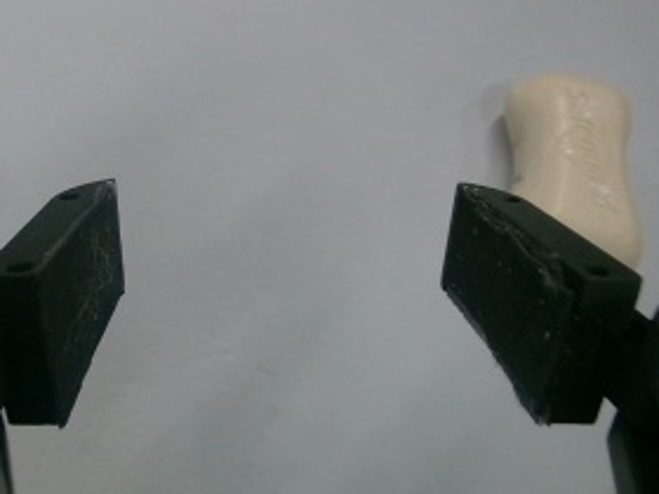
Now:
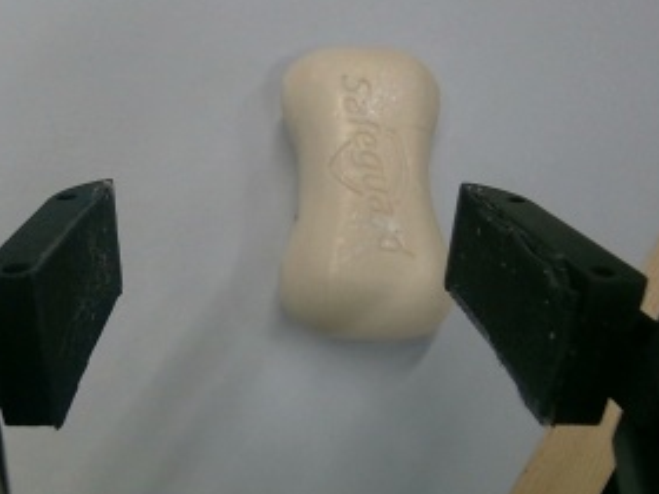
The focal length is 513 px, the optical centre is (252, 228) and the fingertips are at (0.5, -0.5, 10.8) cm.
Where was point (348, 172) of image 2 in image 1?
[570, 150]
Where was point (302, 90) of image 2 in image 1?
[531, 93]
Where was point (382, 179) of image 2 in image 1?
[596, 159]
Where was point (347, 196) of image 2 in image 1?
[568, 165]
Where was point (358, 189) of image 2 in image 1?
[578, 162]
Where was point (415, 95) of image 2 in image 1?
[620, 110]
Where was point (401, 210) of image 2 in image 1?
[610, 181]
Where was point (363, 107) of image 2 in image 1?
[582, 110]
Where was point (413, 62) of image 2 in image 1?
[615, 90]
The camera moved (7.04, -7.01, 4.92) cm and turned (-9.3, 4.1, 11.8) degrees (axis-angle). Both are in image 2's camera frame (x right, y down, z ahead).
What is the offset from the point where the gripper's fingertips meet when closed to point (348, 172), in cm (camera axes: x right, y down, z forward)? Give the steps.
In image 1: (570, 150)
Lens distortion: small
With the camera's turn undone = (570, 150) rotated by (9.3, -4.1, -11.8) degrees = (504, 6)
Disparity in y = 6 − 172 = -166 px
Pixels from centre = 6 − 228 = -222 px
Depth = (focal length × move down − pixels from centre × move ahead) / disparity = (513 × (-7.01) − (-222) × 4.92) / (-166) = (-3596.13 − (-1092.24)) / (-166) = -2503.89 / (-166) = 15.1 cm
Right of the camera = (x − centre x) × depth / focal length = (348 − 252) × 15.1 / 513 = 2.8 cm
Down from the camera = (y − centre y) × depth / focal length = (172 − 228) × 15.1 / 513 = -1.6 cm
Offset = (right, down, depth) − fingertips = (2.8, -1.6, 15.1) − (0.5, -0.5, 10.8) = (2.3, -1.1, 4.3) cm
Between the fingers? no
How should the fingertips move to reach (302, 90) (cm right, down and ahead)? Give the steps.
In image 1: (531, 93)
Lens distortion: small
With the camera's turn undone = (531, 93) rotated by (9.3, -4.1, -11.8) degrees = (459, -48)
Disparity in x = 459 − 302 = 157 px
Pixels from centre = 459 − 252 = 207 px
Depth = (focal length × move right − pixels from centre × move ahead) / disparity = (513 × 7.04 − 207 × 4.92) / 157 = (3611.52 − 1018.44) / 157 = 2593.08 / 157 = 16.5 cm
Right of the camera = (x − centre x) × depth / focal length = (302 − 252) × 16.5 / 513 = 1.6 cm
Down from the camera = (y − centre y) × depth / focal length = (90 − 228) × 16.5 / 513 = -4.4 cm
Offset = (right, down, depth) − fingertips = (1.6, -4.4, 16.5) − (0.5, -0.5, 10.8) = (1.1, -3.9, 5.7) cm
Between the fingers? no
